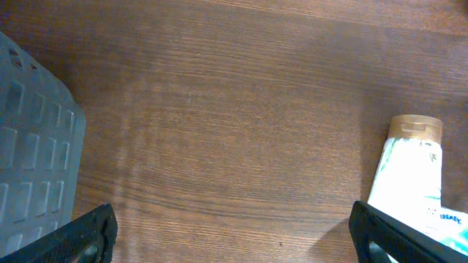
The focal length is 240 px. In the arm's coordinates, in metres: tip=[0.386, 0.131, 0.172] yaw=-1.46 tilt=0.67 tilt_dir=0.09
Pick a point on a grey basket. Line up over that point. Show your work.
Grey basket: pixel (42, 123)
Spot straight below the gripper: (230, 194)
Gap right in the image ≈ -0.161 m
Gap up in the image ≈ 0.061 m
Image right, in the arm's axes = (cos(yaw), sin(yaw)) = (cos(-1.46), sin(-1.46)) = (0.111, -0.994)
Image up, in the arm's axes = (-sin(yaw), cos(yaw)) = (0.994, 0.111)
Move = gap right × image right + gap up × image up = -0.161 × (0.111, -0.994) + 0.061 × (0.994, 0.111) = (0.043, 0.167) m
New position = tip + move = (0.386, 0.131) + (0.043, 0.167) = (0.429, 0.298) m
Length of the move = √(0.043² + 0.167²) = 0.172 m
Lined up already (within 0.02 m)? 0.172 ≥ 0.02, so no
